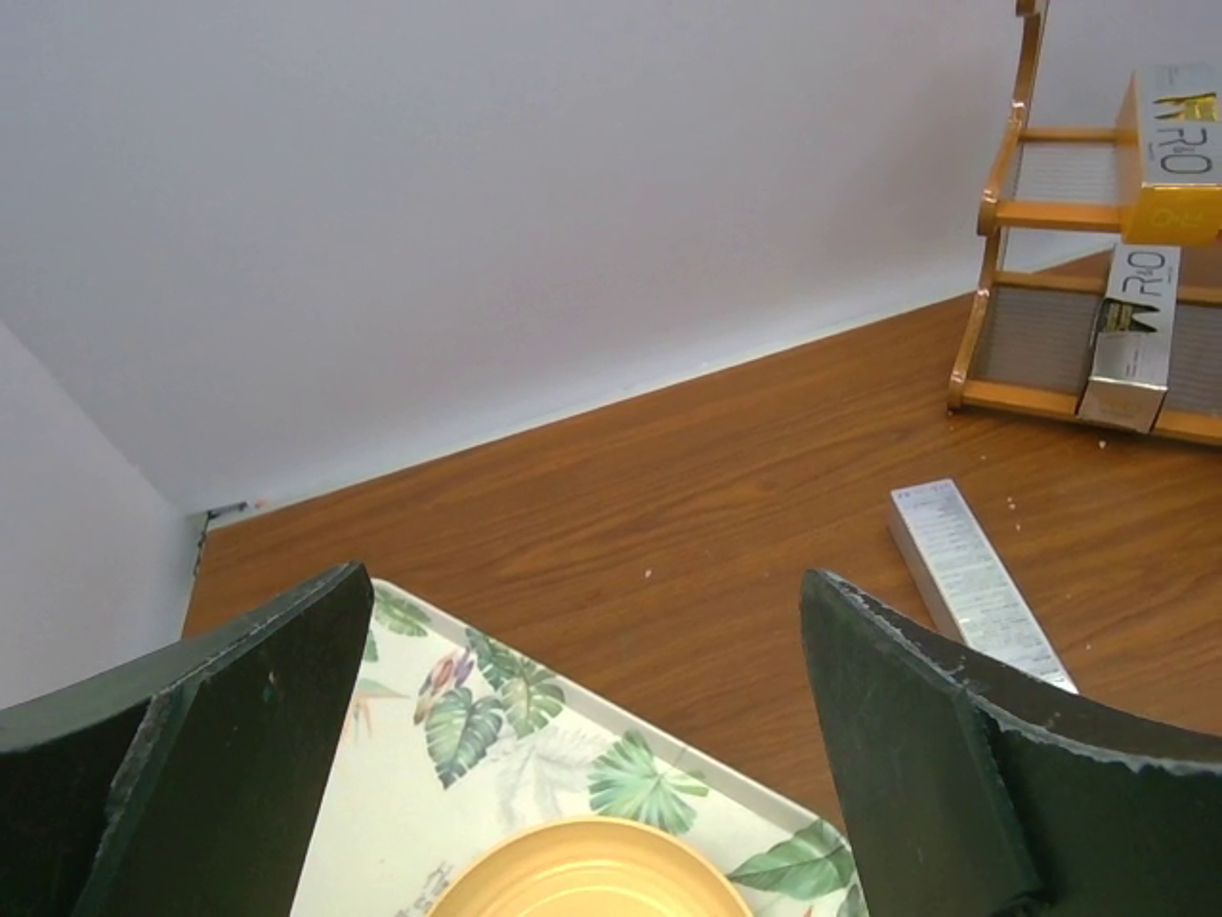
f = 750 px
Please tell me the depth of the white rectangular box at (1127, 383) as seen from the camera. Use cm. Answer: The range from the camera to the white rectangular box at (1127, 383) is 51.2cm.
